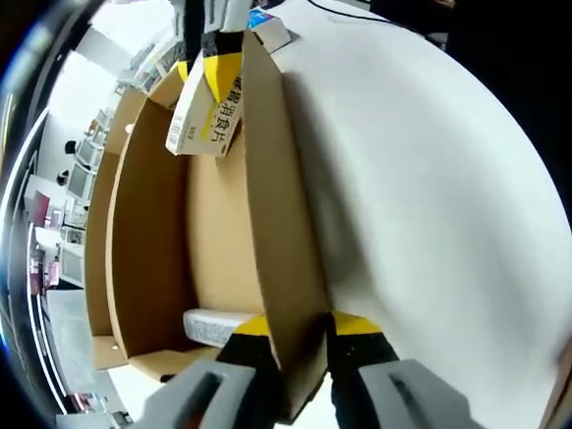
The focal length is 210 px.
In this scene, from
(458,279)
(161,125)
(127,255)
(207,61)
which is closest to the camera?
(458,279)

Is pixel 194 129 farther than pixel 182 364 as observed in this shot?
Yes

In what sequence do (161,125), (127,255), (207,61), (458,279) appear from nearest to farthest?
(458,279) < (207,61) < (127,255) < (161,125)

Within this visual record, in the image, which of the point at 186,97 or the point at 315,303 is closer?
the point at 315,303

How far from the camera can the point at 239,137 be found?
8.19 inches

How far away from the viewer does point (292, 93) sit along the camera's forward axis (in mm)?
199

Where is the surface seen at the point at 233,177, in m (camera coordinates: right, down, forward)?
(-0.052, -0.037, 0.199)

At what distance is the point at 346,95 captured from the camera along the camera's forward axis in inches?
6.72

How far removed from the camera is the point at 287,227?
0.334 feet

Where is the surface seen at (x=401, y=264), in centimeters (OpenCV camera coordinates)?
(7.8, 3.4, 12.2)

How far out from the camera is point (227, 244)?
7.25 inches

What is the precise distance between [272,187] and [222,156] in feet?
0.437

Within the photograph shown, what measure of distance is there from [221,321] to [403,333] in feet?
0.442

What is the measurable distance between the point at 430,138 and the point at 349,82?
0.327ft

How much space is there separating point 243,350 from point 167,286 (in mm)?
150

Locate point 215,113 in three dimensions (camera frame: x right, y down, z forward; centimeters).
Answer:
(-6.7, -9.4, 16.9)

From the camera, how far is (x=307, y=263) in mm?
116

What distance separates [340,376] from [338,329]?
0.030 meters

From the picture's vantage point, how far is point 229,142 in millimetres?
202

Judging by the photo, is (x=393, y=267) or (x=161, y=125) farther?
(x=161, y=125)

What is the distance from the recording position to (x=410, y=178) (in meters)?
0.132

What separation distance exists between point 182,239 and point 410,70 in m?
0.311

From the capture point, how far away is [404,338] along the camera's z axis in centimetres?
10.8
